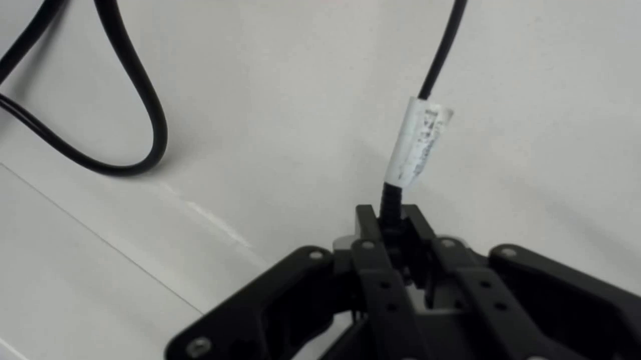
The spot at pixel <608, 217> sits 19.1 cm from the camera.
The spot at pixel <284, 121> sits 22.9 cm from the camera.
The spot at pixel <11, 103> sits 28.2 cm from the camera.
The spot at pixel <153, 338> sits 31.0 cm from the camera.
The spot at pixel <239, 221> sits 26.7 cm from the camera.
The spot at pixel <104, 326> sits 31.2 cm from the camera.
